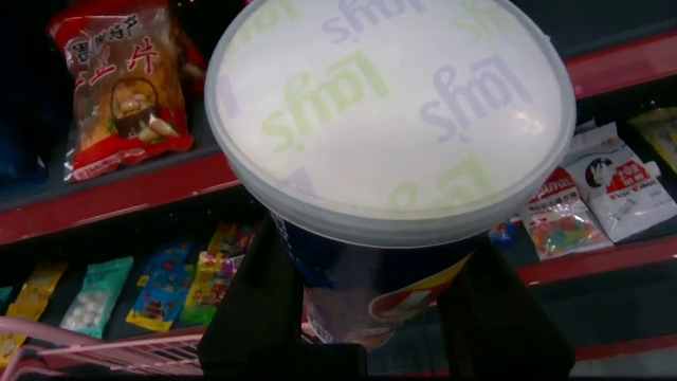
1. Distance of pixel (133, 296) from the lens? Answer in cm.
It's 83.5 cm away.
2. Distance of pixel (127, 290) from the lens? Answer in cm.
It's 84.8 cm away.
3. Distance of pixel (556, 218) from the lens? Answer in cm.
It's 62.8 cm away.
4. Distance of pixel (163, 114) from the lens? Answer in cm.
It's 40.7 cm away.
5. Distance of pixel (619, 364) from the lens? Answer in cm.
It's 86.2 cm away.
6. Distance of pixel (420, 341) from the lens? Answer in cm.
It's 96.6 cm away.
